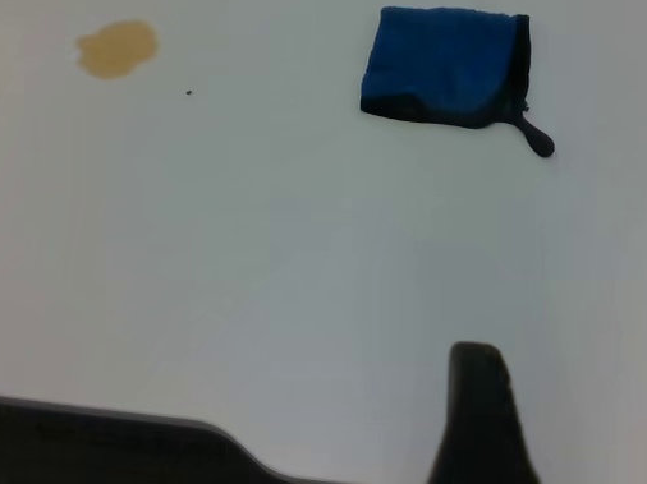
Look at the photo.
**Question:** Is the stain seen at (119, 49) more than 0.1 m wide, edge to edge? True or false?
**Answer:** false

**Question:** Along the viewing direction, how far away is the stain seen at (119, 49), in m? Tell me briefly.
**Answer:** The estimated depth of the stain seen at (119, 49) from the camera is 0.621 m.

